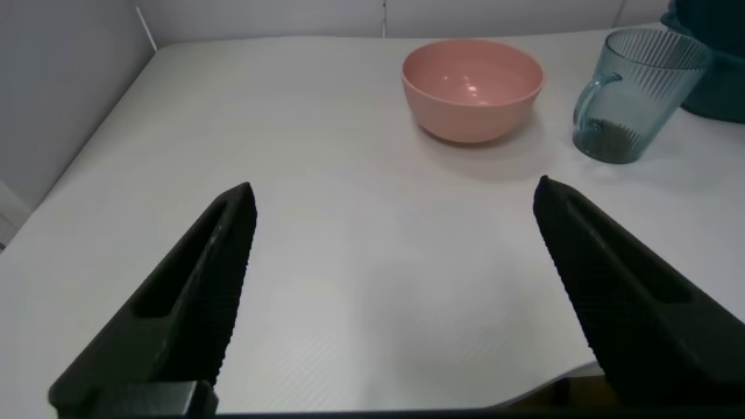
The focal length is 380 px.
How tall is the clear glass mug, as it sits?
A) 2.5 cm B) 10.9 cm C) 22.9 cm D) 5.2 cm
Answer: B) 10.9 cm
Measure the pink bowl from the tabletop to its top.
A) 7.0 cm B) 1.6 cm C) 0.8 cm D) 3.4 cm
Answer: A) 7.0 cm
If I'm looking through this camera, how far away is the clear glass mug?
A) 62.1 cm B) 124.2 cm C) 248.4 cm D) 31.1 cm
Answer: D) 31.1 cm
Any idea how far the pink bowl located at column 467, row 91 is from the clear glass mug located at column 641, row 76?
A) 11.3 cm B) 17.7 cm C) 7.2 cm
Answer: B) 17.7 cm
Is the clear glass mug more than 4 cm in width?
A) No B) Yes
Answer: B) Yes
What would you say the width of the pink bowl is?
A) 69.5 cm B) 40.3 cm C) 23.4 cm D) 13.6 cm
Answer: D) 13.6 cm
